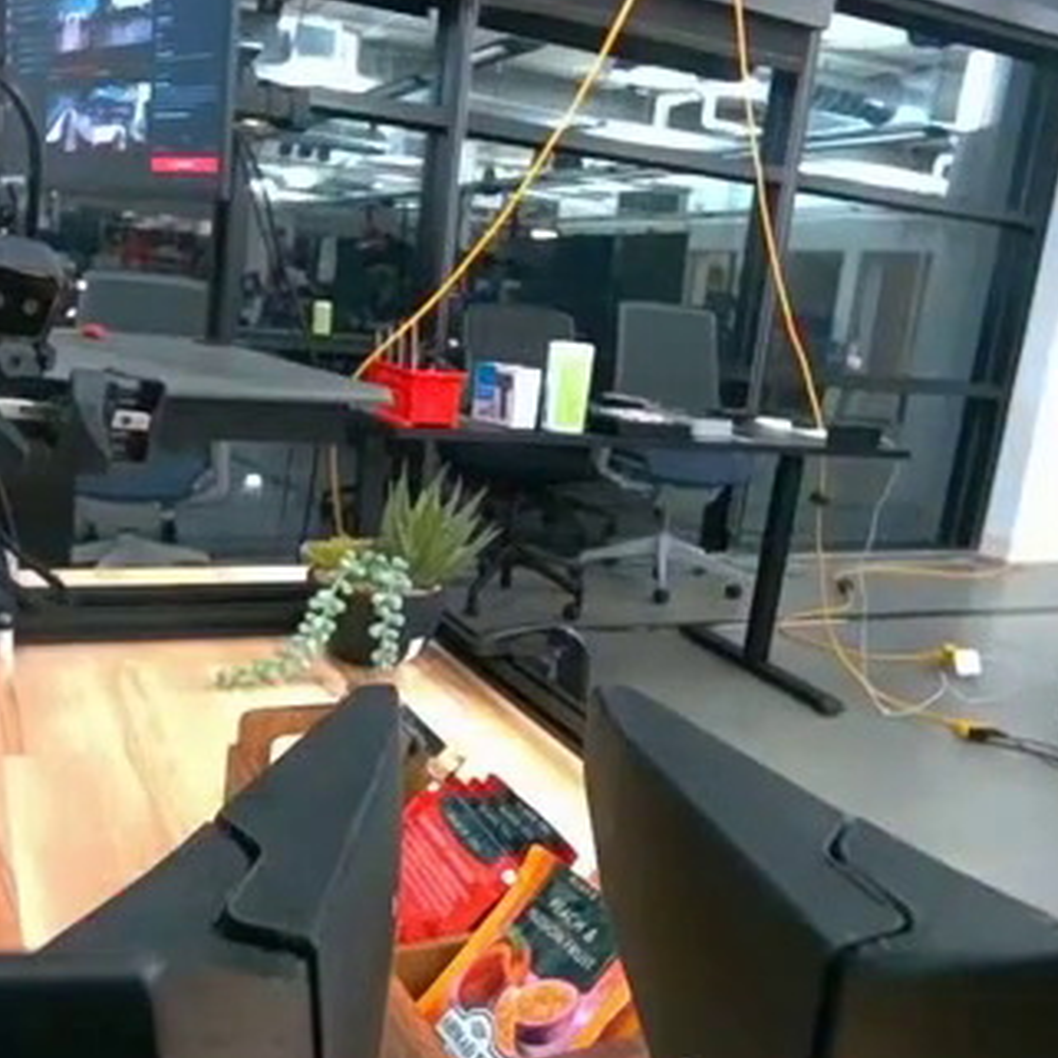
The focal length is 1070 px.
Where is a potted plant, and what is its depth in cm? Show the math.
Position in the image: (383, 575)
Endpoints: (311, 563), (423, 638)
Size in the image = √((423 - 311)² + (638 - 563)²) = 135 px
Actual size ≈ 9.4 cm
Depth = focal length · actual size / size in the image = 1070 · 9.4 / 135 = 74.5 cm
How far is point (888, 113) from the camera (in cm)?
441.9
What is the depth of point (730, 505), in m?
4.36
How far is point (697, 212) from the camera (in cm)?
414.0
